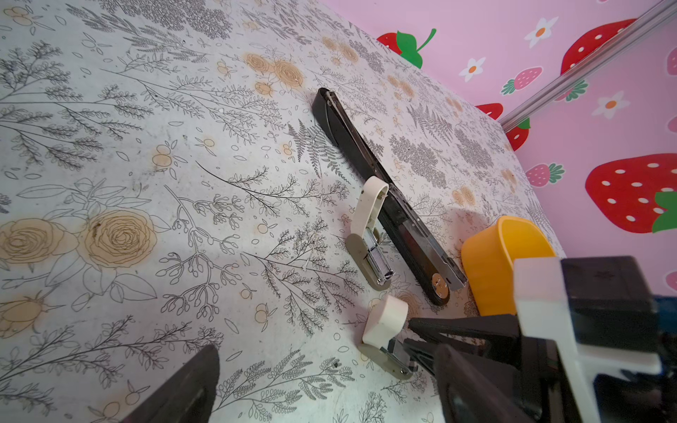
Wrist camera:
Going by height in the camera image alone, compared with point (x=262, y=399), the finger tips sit higher.
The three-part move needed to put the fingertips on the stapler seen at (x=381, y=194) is 4.9 centimeters to the right, 1.2 centimeters up and 13.8 centimeters forward.
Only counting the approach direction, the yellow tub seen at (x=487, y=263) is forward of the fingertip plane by 18.8 centimeters.
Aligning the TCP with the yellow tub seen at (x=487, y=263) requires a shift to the right.
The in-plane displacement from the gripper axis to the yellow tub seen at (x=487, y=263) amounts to 20.9 centimeters to the right and 9.7 centimeters down.
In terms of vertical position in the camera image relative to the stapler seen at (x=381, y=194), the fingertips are further down.
